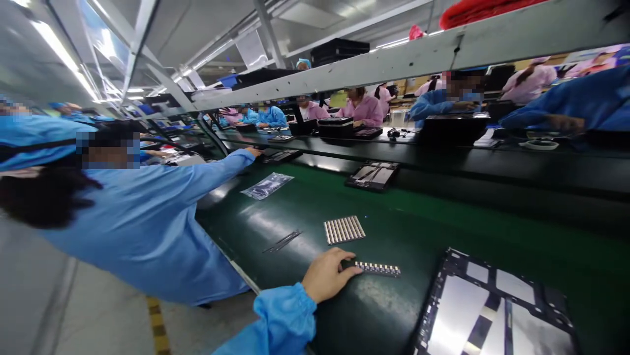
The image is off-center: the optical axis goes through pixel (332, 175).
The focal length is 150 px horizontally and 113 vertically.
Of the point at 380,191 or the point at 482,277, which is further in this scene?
the point at 380,191

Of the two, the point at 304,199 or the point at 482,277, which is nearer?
the point at 482,277

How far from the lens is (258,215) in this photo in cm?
51.9

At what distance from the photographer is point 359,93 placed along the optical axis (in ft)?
4.184

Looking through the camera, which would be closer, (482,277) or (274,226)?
(482,277)

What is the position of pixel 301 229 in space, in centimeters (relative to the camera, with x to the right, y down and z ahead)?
(-9.0, 20.8, 44.7)

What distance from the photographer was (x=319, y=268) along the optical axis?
0.271 m

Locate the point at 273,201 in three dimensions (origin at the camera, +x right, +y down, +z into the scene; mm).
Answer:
(-225, 127, 582)

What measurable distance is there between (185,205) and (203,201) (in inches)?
3.54

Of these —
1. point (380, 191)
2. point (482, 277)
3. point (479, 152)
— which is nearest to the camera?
point (482, 277)

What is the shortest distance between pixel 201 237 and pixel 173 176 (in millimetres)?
321

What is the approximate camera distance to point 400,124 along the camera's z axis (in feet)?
10.450

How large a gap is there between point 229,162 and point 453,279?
2.899 ft

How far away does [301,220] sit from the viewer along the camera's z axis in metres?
0.469

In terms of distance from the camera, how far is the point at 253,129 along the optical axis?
6.566 ft

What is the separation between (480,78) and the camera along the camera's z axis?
78.3 centimetres

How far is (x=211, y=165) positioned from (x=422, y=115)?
1207 mm

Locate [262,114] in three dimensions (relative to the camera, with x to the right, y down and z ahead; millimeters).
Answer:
(-980, -1137, 2124)

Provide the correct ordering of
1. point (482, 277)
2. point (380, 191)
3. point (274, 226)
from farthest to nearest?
1. point (380, 191)
2. point (274, 226)
3. point (482, 277)

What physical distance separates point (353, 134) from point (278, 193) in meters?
0.823

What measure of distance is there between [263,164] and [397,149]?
2.831ft

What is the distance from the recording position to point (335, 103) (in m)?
0.942

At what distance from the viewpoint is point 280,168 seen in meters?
0.827
